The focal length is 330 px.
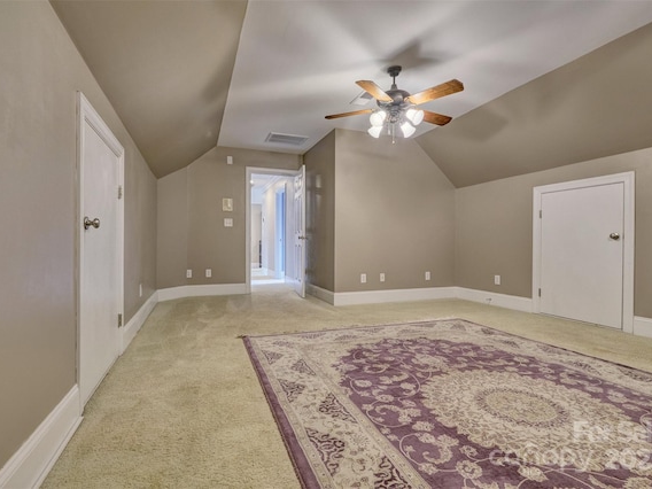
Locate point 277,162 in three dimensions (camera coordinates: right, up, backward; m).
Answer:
(-0.86, 1.44, -5.77)

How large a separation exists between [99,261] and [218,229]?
3415 mm

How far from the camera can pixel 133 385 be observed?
2.01 meters

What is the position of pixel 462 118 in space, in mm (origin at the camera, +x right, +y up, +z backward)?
(1713, 1583, -4143)

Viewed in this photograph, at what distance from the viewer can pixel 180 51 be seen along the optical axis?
7.06 ft

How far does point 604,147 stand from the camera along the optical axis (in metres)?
3.37

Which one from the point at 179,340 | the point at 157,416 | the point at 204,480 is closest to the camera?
the point at 204,480

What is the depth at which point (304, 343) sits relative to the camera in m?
2.81

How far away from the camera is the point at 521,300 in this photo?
435 centimetres

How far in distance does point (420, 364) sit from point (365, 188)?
9.74 feet

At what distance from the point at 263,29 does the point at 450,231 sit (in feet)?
13.5

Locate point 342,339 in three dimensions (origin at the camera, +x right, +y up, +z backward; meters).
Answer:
(0.15, -0.85, -2.96)

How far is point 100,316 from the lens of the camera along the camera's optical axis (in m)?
2.06

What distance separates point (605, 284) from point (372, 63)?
329 centimetres

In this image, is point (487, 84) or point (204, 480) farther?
point (487, 84)

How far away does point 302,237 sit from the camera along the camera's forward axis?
17.2 feet

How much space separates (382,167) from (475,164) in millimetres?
1306

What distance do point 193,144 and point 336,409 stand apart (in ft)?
12.5

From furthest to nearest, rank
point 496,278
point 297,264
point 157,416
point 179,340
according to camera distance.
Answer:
point 297,264 > point 496,278 > point 179,340 > point 157,416

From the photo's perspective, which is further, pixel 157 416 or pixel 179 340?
pixel 179 340

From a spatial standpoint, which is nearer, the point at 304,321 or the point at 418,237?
the point at 304,321

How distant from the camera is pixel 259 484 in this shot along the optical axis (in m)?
1.18

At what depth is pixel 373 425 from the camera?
1.55 metres
